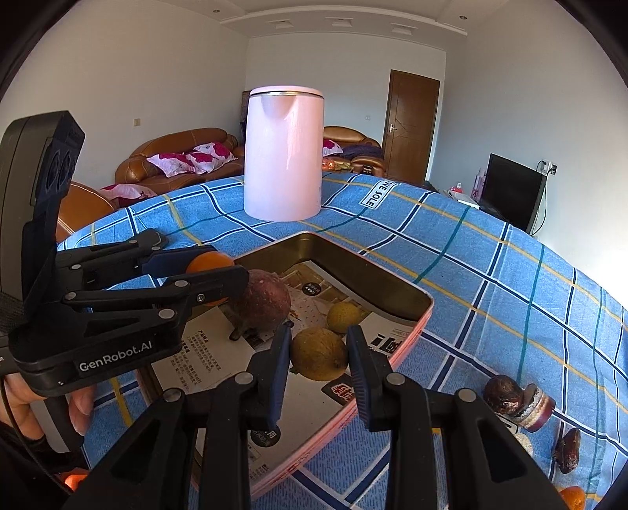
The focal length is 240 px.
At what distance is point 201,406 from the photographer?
2.61 inches

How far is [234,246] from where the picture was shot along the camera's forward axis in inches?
11.76

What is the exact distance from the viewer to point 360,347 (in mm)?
99

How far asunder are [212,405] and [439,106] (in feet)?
15.362

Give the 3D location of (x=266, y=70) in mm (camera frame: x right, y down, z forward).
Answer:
(-889, -3541, 3121)

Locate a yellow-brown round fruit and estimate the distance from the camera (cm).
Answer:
(318, 352), 10.6 cm

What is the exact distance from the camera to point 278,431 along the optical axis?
12.6 centimetres

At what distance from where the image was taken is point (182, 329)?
0.087m

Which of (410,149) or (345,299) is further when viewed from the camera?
(410,149)

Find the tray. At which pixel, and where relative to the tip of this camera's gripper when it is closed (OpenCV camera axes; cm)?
(392, 292), offset (6.5, -1.7, 7.5)

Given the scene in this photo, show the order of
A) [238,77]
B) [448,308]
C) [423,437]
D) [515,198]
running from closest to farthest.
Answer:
1. [423,437]
2. [448,308]
3. [515,198]
4. [238,77]

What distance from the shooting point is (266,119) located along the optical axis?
0.291m

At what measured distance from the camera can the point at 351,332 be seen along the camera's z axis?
0.112 metres

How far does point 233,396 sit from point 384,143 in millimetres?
4437

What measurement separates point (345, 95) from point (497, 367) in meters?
4.323

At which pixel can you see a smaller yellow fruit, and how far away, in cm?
(343,316), 18.9 cm

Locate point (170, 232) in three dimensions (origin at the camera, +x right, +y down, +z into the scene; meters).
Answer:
(-0.232, -0.061, 0.330)

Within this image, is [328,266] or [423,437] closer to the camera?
[423,437]

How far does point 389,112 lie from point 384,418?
444.3 cm

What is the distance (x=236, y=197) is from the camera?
43.2cm

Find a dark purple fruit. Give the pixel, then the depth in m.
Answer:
[261, 300], 0.168 m

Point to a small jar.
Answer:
(537, 409)

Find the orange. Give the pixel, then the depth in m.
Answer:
(208, 262), 0.147 m
